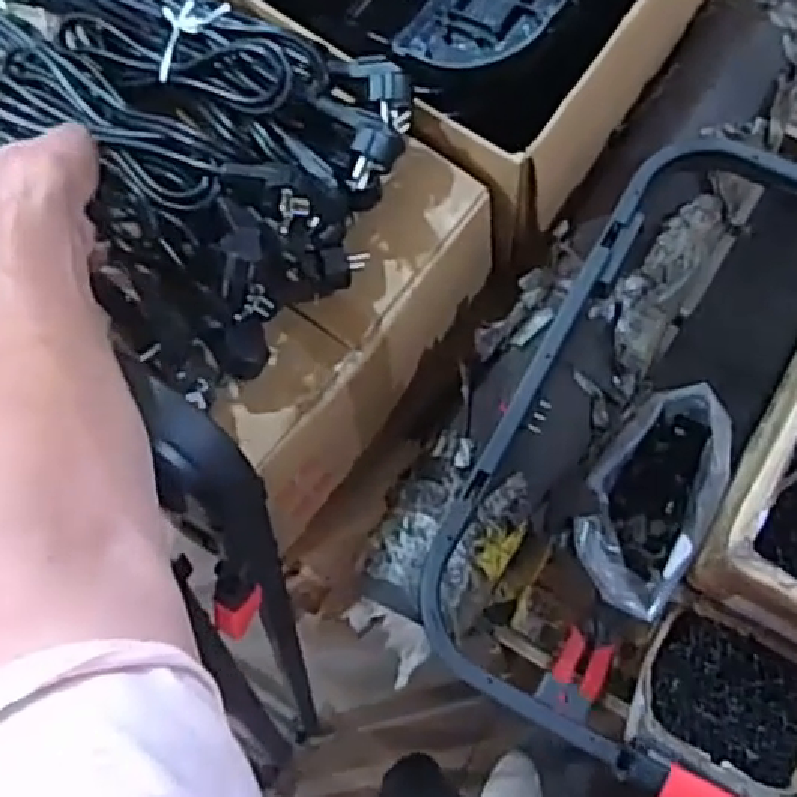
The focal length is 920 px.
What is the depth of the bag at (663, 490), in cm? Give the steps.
Edge pixels: (707, 384), (598, 602)
Physical span ≈ 22.7 cm
Apparent span = √((707 − 598)² + (602 − 384)²) = 244 px
Distance from the camera = focal length × physical span / apparent span = 920 × 22.7 / 244 = 85.6 cm
